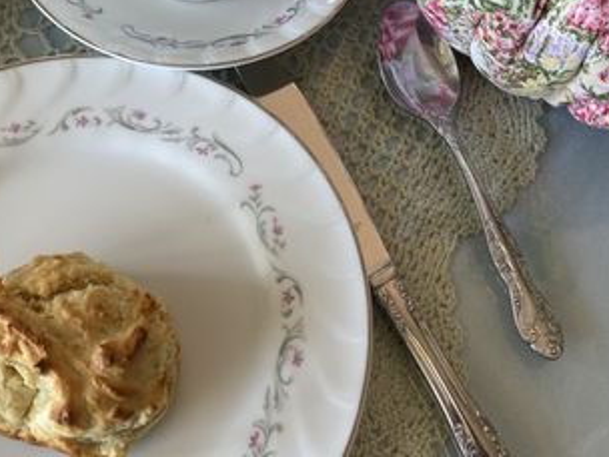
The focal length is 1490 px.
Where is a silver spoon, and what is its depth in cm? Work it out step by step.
Position in the image: (435, 105)
Edges: (391, 5), (555, 357)
Span in the image = sqrt((555 - 391)^2 + (357 - 5)^2) = 388 px
True span ≈ 15.7 cm
Depth = focal length * true span / span in the image = 1490 * 15.7 / 388 = 60.3 cm
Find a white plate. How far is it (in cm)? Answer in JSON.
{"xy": [163, 17], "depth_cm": 60.6}
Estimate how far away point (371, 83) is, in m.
0.614
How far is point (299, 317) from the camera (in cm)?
53.7
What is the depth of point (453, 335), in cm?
55.2
